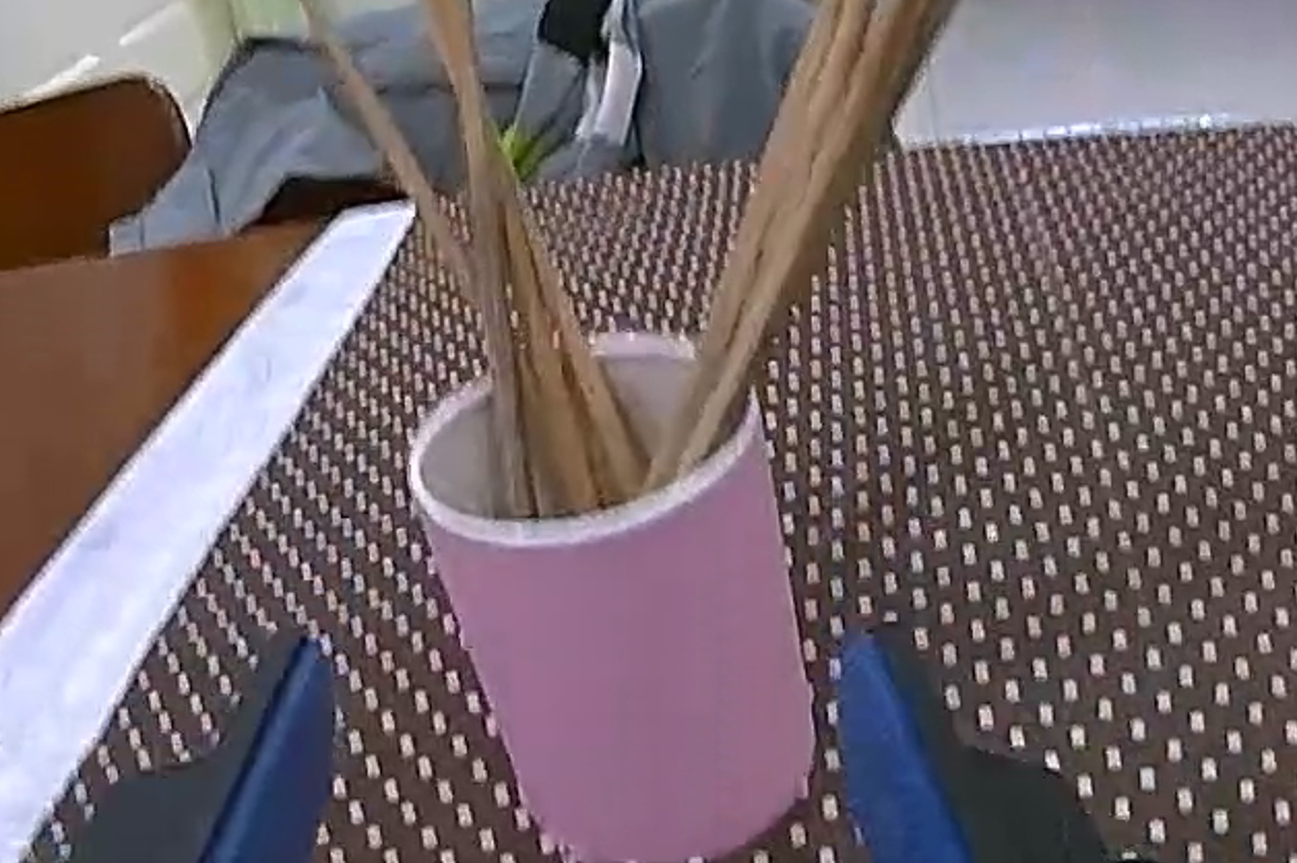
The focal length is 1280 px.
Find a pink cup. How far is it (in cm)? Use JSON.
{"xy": [633, 641], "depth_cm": 26.4}
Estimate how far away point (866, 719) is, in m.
0.110
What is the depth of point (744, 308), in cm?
26.0
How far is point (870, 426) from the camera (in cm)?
44.5
